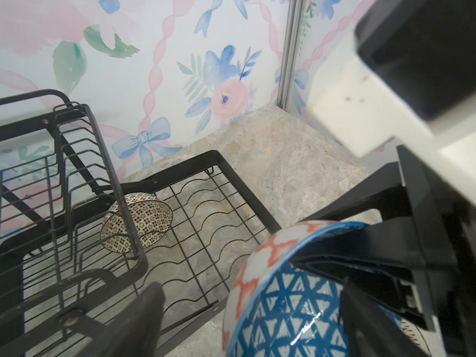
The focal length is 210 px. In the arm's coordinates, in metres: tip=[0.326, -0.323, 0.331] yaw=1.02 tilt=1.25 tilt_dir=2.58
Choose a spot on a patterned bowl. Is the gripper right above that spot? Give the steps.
Patterned bowl: at (281, 320)
Where the gripper would land: (250, 294)
Error right in the picture: about 0.025 m
Error up in the picture: about 0.006 m (as if seen from straight overhead; perspective puts the point's pixel below the landing spot)
Picture right, in the arm's axes = (cos(yaw), sin(yaw)) = (cos(1.02), sin(1.02)) = (0.523, 0.852)
Picture up, in the arm's axes = (-sin(yaw), cos(yaw)) = (-0.852, 0.523)
Move = error right * picture right + error up * picture up = 0.025 * (0.523, 0.852) + 0.006 * (-0.852, 0.523) = (0.008, 0.024) m
New position = tip + move = (0.326, -0.323) + (0.008, 0.024) = (0.334, -0.299) m
Distance to move = sqrt(0.008^2 + 0.024^2) = 0.025 m
Lined up (within 0.02 m)? 0.025 >= 0.02, so no
